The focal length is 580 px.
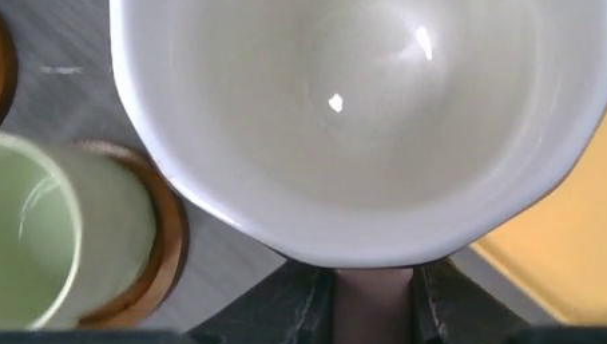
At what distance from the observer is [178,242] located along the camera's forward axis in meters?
0.327

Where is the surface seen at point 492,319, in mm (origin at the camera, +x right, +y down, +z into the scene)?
(27, 21, 81)

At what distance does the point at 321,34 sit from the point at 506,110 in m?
0.045

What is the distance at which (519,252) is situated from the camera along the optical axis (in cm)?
30.6

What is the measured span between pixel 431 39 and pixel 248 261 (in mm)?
231

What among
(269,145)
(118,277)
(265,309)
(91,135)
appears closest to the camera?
(265,309)

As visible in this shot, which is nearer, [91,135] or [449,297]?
[449,297]

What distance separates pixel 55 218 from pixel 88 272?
100 millimetres

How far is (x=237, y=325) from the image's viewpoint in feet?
0.274

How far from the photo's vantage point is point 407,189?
0.104 metres

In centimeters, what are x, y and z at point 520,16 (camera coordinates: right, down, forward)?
(4.0, -2.9, 10.2)

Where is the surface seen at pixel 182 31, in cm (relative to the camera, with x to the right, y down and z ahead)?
(-2.0, -2.4, 10.2)

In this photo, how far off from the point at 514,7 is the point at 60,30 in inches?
12.29

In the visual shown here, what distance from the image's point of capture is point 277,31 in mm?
120

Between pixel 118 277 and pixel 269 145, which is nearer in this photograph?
pixel 269 145

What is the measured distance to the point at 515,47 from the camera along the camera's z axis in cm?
10.3

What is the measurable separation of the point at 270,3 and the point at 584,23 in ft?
0.196

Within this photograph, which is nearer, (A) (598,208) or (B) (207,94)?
(B) (207,94)

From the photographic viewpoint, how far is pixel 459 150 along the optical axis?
0.107m

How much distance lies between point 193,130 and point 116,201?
0.196 metres

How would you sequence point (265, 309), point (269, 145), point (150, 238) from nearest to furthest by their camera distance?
1. point (265, 309)
2. point (269, 145)
3. point (150, 238)

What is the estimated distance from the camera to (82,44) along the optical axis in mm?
352

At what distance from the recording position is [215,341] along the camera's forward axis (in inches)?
2.98
